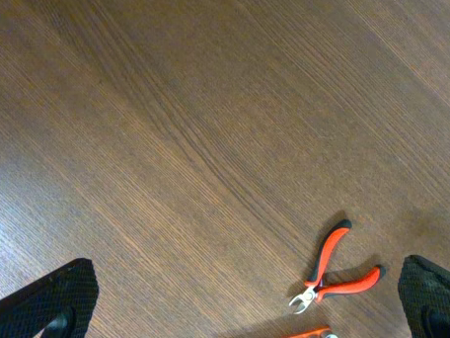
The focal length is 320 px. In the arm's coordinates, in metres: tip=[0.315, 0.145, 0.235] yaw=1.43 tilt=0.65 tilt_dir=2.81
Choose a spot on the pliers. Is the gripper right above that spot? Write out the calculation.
Pliers: pixel (319, 292)
Where the gripper would land: (216, 235)
Gap right in the picture ≈ 0.107 m
Gap up in the picture ≈ -0.058 m
Picture right, in the arm's axes = (cos(yaw), sin(yaw)) = (cos(1.43), sin(1.43)) = (0.140, 0.990)
Picture up, in the arm's axes = (-sin(yaw), cos(yaw)) = (-0.990, 0.140)
Move = gap right · picture right + gap up · picture up = 0.107 · (0.140, 0.990) + (-0.058) · (-0.990, 0.140) = (0.072, 0.098) m
New position = tip + move = (0.315, 0.145) + (0.072, 0.098) = (0.387, 0.243) m
Length of the move = √(0.072² + 0.098²) = 0.122 m
Lined up (within 0.02 m)? 0.122 ≥ 0.02, so no
